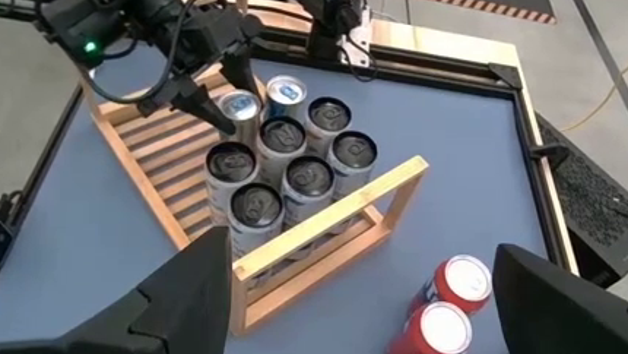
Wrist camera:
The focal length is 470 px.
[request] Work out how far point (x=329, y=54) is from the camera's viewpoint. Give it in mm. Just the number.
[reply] 839
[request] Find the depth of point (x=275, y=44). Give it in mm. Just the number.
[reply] 859
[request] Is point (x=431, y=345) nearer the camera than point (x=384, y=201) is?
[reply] Yep
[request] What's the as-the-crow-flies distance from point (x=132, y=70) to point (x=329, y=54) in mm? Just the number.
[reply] 333
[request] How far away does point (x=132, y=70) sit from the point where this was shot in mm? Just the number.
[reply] 788
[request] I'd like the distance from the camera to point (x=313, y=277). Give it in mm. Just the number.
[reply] 595
